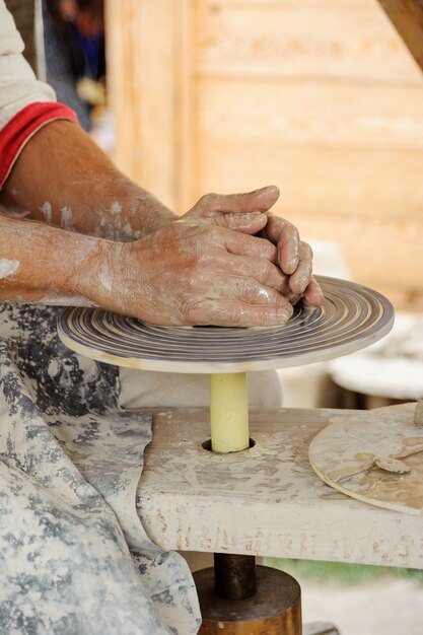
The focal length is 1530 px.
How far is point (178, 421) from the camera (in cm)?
147.6
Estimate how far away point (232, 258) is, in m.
1.382
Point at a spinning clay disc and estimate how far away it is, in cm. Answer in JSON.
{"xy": [234, 346], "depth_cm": 131.8}
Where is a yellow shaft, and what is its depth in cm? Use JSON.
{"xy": [229, 412], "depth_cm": 137.8}
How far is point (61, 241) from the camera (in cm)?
140.2
